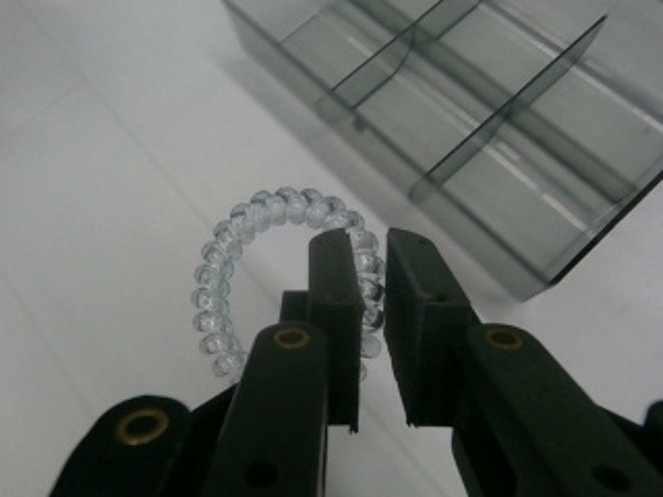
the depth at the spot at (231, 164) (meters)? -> In this image, the depth of the spot at (231, 164) is roughly 0.224 m.
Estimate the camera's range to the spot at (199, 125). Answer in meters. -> In this image, the depth of the spot at (199, 125) is roughly 0.233 m.
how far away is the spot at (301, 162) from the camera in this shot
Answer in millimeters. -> The spot at (301, 162) sits 220 mm from the camera.
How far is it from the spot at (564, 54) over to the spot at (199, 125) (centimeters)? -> The distance from the spot at (564, 54) to the spot at (199, 125) is 17.9 cm.
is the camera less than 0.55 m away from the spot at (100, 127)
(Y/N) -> Y
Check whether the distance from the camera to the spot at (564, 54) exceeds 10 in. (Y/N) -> N
